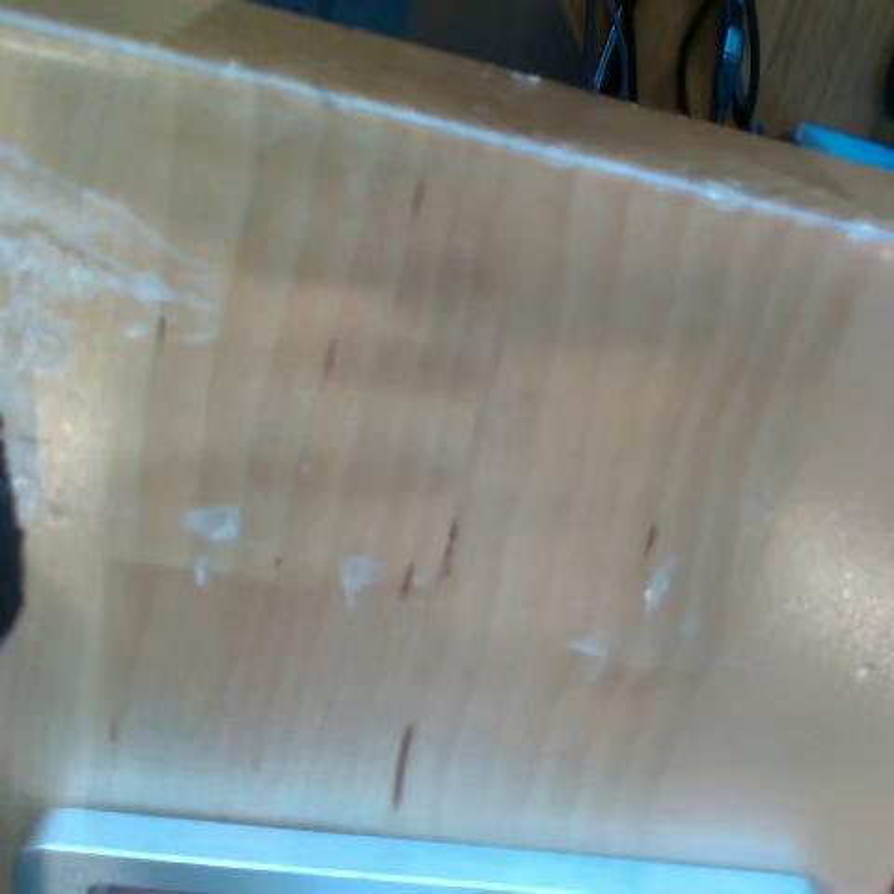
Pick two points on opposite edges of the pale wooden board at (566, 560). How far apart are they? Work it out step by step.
True span ≈ 11.8 cm
Opposite edges: (553, 848), (587, 98)
Apparent span = √((587 − 553)² + (848 − 98)²) = 751 px
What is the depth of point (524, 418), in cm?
15.3
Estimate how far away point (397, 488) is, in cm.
15.6
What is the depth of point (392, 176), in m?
0.137
